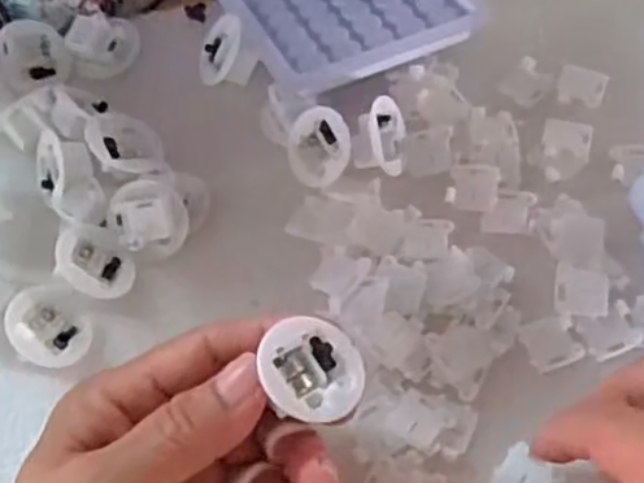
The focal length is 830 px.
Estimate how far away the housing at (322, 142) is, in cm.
34.7
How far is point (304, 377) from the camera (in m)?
0.244
